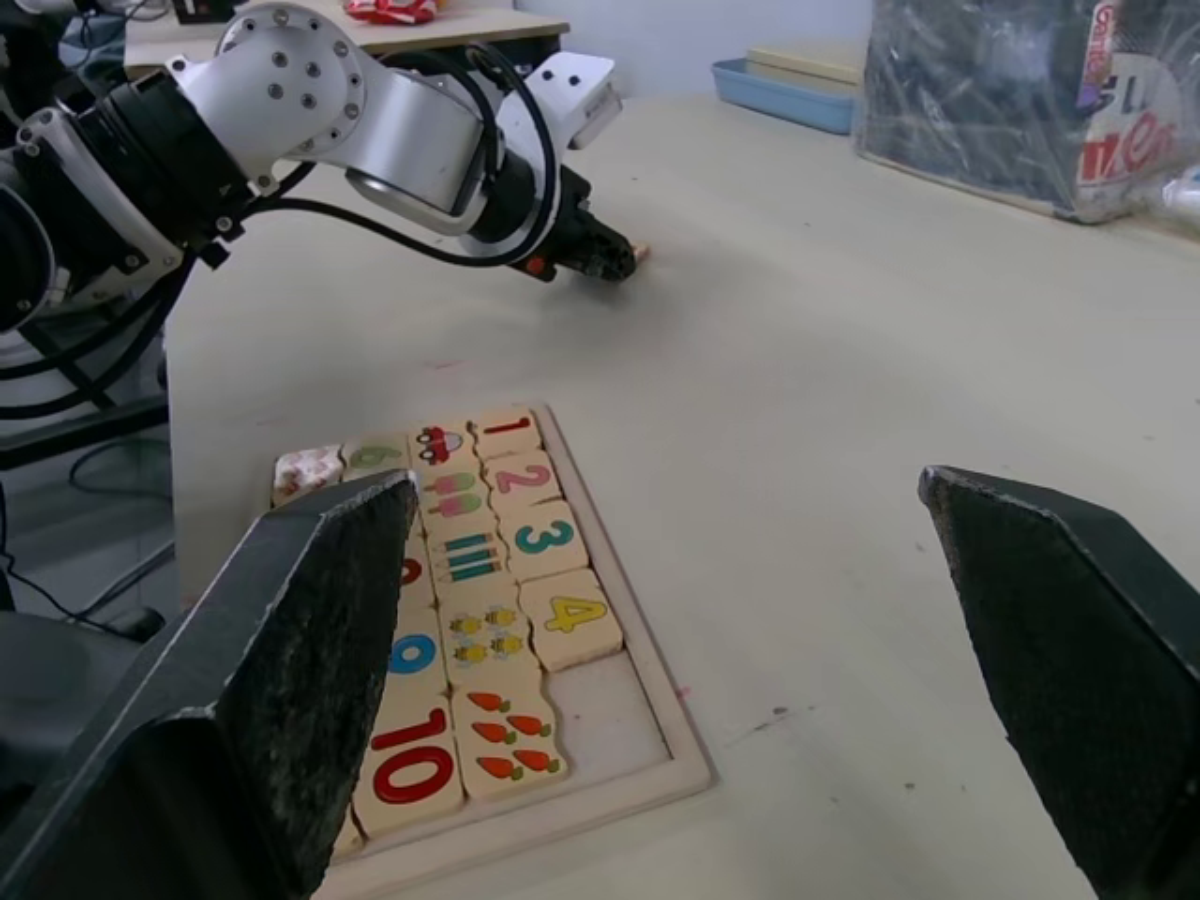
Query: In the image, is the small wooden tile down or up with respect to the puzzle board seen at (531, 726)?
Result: up
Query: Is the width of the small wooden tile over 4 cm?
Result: no
